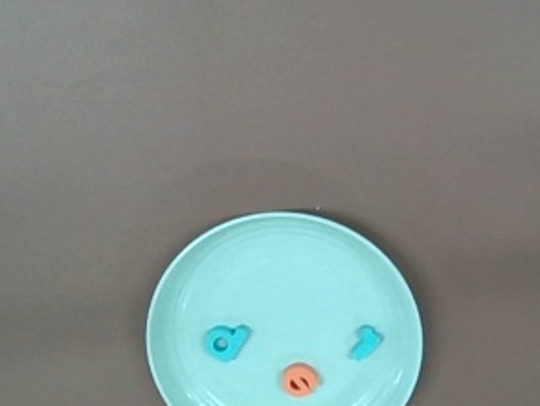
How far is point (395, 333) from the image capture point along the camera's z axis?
0.501m

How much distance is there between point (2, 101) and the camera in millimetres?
517

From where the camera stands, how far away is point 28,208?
1.744 feet

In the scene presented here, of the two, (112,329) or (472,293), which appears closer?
(472,293)

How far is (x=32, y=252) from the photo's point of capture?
0.539 meters

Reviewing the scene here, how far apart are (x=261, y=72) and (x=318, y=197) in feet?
0.309

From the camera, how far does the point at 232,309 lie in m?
0.520

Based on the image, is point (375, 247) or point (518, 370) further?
point (518, 370)

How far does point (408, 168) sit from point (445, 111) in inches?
1.81

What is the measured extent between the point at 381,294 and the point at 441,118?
13.1cm

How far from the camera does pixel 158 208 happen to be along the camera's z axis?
0.519m

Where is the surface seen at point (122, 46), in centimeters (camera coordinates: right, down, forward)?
(-9.9, -10.6, 49.7)

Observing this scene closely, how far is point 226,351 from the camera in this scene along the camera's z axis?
0.521 m

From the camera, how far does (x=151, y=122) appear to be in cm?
50.6

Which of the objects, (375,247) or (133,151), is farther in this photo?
(133,151)

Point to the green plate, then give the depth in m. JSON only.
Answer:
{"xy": [283, 267], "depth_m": 0.509}

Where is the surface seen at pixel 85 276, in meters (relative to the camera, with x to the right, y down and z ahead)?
(-0.135, 0.055, 0.538)

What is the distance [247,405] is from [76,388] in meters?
0.135
